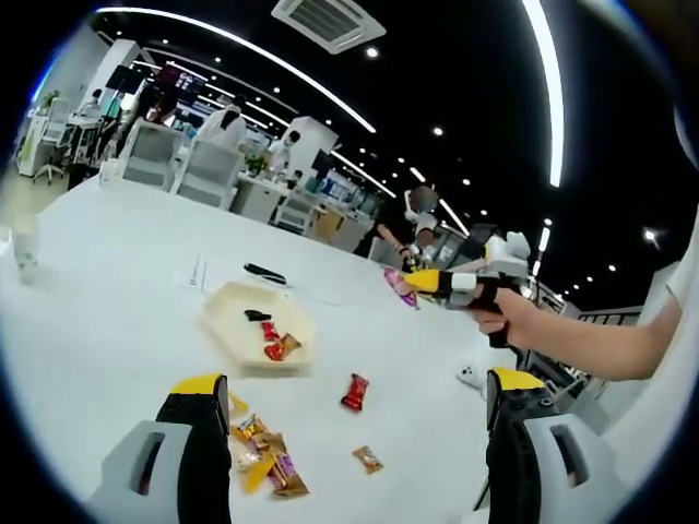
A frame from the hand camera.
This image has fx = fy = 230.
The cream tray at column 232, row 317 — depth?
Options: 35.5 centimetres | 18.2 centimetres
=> 35.5 centimetres
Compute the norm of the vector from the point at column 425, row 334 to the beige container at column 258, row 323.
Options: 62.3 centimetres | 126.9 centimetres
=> 62.3 centimetres
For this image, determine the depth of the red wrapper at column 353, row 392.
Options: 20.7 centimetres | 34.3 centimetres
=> 34.3 centimetres
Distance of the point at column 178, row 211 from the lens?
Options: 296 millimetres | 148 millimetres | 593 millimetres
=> 593 millimetres
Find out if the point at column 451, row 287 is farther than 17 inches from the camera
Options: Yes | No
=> No
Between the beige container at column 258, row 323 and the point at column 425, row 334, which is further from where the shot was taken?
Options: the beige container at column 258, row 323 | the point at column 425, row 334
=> the point at column 425, row 334
